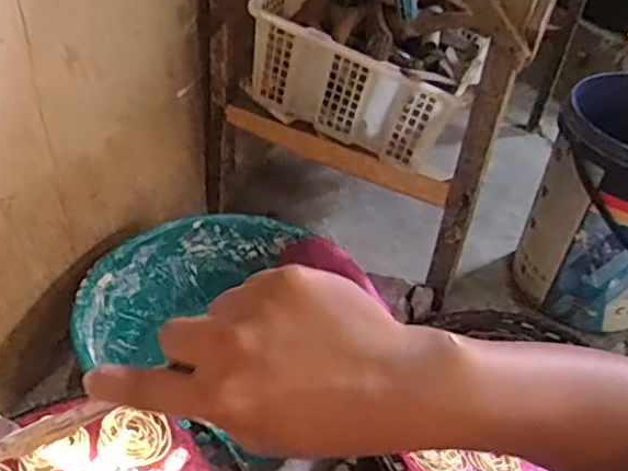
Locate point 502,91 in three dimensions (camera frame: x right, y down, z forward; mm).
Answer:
(276, -209, 971)

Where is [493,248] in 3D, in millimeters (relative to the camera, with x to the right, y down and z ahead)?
(385, 29, 1383)

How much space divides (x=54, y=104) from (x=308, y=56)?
15.12 inches

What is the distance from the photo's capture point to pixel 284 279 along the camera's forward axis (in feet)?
0.88

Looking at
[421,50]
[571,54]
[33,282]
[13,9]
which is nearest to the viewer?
[13,9]

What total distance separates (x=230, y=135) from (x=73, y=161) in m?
0.36

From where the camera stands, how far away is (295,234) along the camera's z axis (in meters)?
1.11

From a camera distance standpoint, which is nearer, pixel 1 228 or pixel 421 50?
pixel 1 228

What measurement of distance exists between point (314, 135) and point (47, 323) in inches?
21.42

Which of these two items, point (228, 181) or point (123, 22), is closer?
point (123, 22)

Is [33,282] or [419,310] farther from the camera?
[419,310]

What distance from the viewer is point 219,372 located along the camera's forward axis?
25.9 centimetres

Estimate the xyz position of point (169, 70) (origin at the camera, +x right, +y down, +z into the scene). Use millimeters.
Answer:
(-244, -274, 1102)

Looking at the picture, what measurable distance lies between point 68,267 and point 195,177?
36.1 cm

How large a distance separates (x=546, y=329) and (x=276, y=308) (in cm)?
97.4

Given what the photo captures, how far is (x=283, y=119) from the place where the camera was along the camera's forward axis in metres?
1.14

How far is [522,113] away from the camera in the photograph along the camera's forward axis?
1.91 metres

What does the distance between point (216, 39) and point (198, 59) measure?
0.05 meters

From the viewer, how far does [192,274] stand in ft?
3.74

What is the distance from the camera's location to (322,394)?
0.26m

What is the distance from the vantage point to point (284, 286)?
0.27m

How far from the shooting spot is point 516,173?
1535 mm

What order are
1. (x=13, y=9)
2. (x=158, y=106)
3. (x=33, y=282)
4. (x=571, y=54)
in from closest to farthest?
(x=13, y=9), (x=33, y=282), (x=158, y=106), (x=571, y=54)
